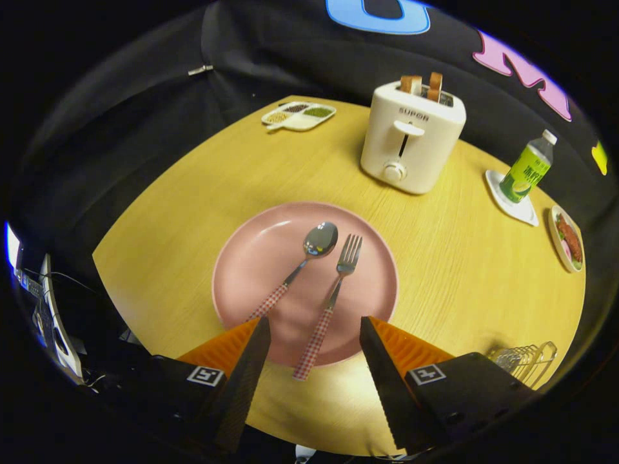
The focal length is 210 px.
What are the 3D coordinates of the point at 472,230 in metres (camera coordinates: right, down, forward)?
(0.254, -0.006, 0.260)

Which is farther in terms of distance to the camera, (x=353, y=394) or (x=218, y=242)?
(x=218, y=242)

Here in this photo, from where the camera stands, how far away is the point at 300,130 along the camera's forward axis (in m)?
0.434

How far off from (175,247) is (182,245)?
1.3 centimetres

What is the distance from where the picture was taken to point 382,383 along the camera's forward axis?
77 mm

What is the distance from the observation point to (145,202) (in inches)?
13.12

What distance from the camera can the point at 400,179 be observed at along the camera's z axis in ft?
0.931

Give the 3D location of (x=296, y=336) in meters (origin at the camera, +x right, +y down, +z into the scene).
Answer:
(-0.014, 0.119, 0.186)

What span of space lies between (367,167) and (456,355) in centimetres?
33.5

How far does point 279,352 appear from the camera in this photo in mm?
171

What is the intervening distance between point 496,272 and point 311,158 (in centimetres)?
38.0

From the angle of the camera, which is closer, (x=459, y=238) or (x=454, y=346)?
(x=454, y=346)

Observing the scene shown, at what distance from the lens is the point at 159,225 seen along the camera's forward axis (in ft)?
0.960

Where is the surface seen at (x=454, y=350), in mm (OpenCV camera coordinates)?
(166, 156, 162)

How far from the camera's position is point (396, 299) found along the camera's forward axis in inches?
7.35

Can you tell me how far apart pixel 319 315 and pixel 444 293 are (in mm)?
155

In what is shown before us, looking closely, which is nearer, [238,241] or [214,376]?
[214,376]

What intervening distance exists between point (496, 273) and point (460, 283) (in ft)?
0.263

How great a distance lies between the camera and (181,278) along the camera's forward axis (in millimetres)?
236

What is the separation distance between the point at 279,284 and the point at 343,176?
0.730 feet

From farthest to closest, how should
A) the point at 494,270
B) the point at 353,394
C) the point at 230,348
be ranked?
1. the point at 494,270
2. the point at 353,394
3. the point at 230,348

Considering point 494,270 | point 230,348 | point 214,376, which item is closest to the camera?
point 214,376

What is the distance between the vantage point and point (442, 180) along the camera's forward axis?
0.325 meters
